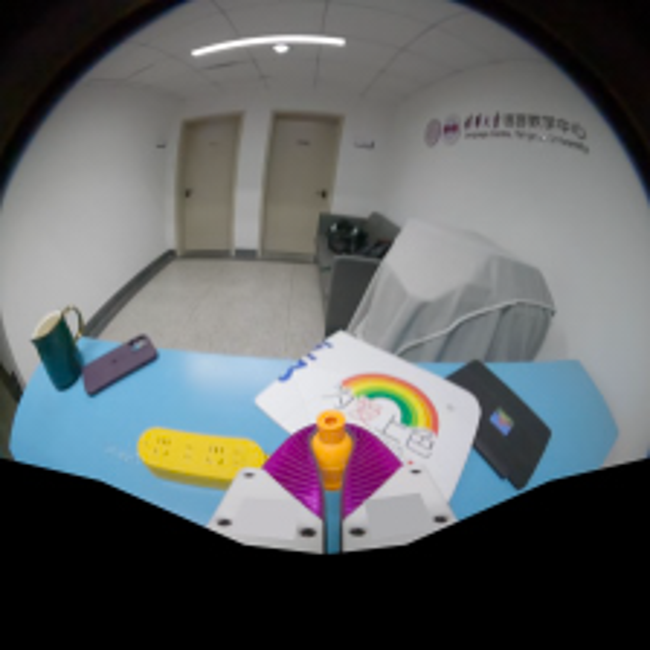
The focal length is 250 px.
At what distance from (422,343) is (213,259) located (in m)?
3.099

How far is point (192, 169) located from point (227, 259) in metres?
1.437

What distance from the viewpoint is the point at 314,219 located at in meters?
3.231

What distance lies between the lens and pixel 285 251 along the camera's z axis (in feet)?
11.228

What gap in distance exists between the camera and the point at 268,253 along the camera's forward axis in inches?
131.02

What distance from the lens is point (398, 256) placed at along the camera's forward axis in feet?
2.982

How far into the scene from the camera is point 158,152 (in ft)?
6.727

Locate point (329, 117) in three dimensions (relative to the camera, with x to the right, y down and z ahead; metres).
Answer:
(0.049, -2.632, 2.415)

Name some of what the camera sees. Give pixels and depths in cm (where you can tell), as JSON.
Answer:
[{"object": "rainbow drawing", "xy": [372, 396], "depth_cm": 35.4}, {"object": "blue table", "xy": [73, 436]}]

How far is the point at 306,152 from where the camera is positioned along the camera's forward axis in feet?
8.927

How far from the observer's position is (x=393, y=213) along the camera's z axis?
258.3 cm

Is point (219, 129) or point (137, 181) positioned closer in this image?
point (137, 181)

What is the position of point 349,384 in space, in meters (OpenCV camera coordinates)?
(0.036, 0.090, 0.373)

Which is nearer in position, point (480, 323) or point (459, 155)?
point (480, 323)

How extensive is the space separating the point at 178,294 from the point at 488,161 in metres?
2.811

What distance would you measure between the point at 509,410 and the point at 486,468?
13.7 cm

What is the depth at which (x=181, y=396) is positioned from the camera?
0.315 metres

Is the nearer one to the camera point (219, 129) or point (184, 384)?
point (184, 384)
